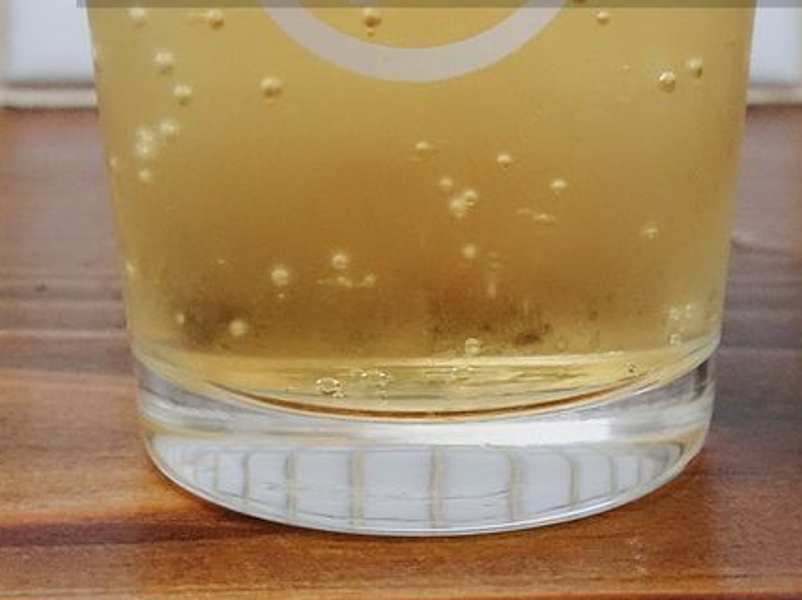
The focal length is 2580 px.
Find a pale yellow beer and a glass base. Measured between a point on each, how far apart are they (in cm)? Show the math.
Pale yellow beer: pixel (505, 150), depth ≈ 19.7 cm
Glass base: pixel (425, 460), depth ≈ 19.7 cm
Gap in the image plane ≈ 2.5 cm
Depth gap = 19.7 - 19.7 = 0.0 cm
Distance = sqrt(gap in the image plane^2 + depth gap^2) = sqrt(2.5^2 + 0.0^2) = 2.5 cm
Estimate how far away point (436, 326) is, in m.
0.20
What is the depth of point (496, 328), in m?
0.20
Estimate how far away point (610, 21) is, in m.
0.20
